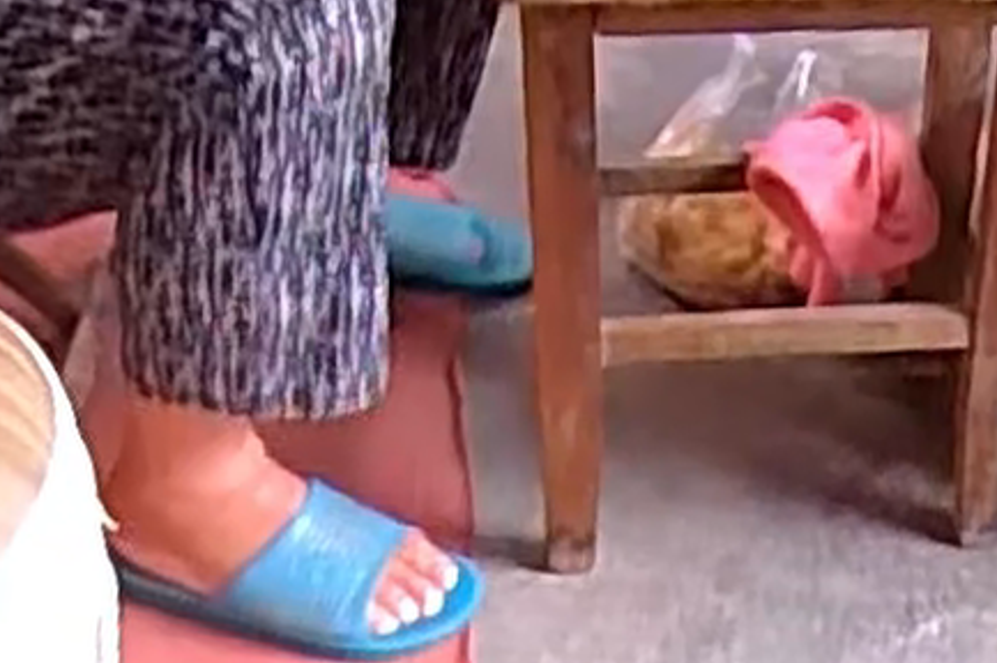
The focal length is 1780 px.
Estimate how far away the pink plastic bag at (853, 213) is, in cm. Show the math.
Endpoints: (801, 110), (884, 293)
True size ≈ 13.9 cm
Apparent size = sqrt((884 - 801)^2 + (293 - 110)^2) = 201 px
Distance from the camera = focal length * true size / apparent size = 1780 * 13.9 / 201 = 123.1 cm
